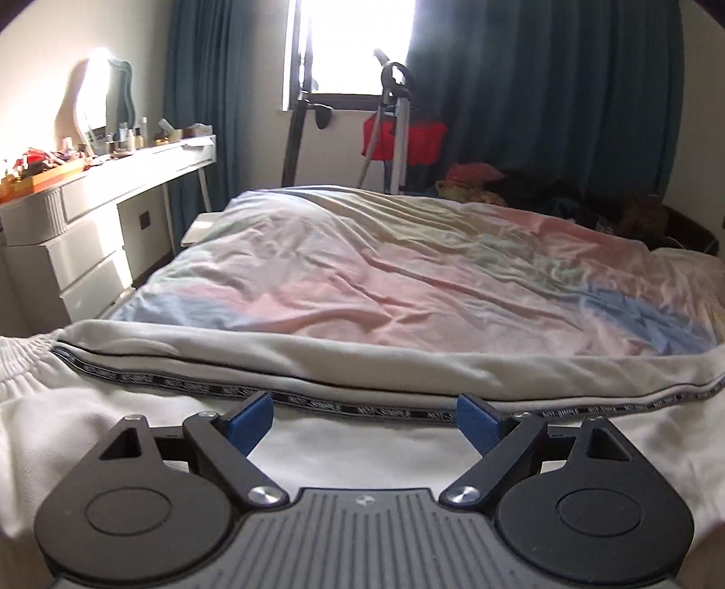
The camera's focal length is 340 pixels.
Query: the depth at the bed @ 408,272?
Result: 47.0 cm.
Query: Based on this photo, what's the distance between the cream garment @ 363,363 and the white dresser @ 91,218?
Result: Somewhere around 123.7 cm.
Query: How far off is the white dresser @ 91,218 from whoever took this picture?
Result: It's 90.2 cm away.
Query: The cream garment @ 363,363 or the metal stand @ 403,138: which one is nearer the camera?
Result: The cream garment is the nearer one.
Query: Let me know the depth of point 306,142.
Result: About 178.6 cm from the camera.
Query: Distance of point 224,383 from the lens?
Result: 27.2 cm from the camera.
